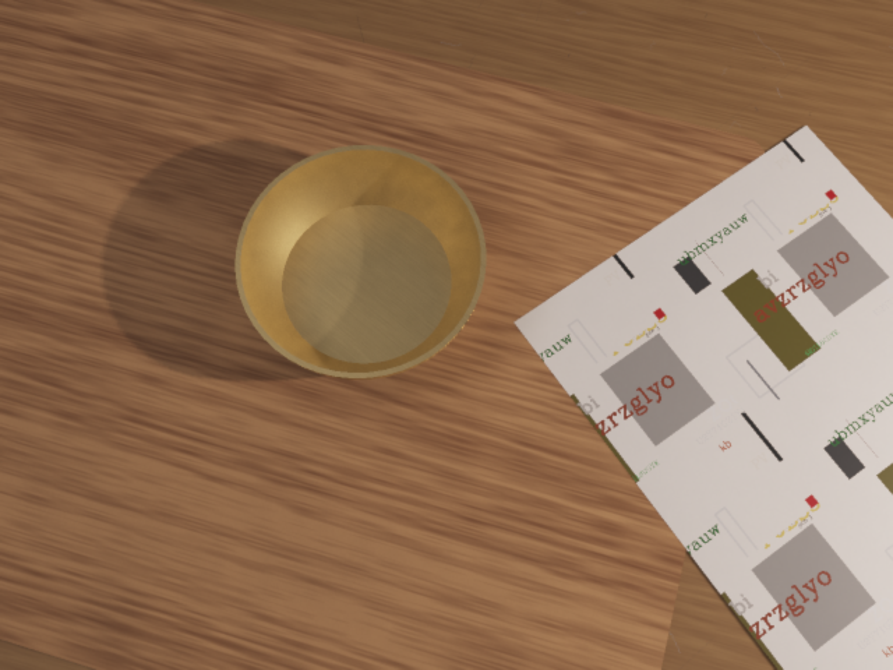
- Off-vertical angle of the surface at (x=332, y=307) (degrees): 90 degrees
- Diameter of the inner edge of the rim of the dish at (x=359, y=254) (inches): 4.9in
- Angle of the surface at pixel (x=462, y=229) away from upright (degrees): 22 degrees
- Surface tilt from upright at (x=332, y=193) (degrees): 30 degrees
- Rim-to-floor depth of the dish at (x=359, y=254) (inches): 1.4in
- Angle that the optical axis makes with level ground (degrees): 72 degrees
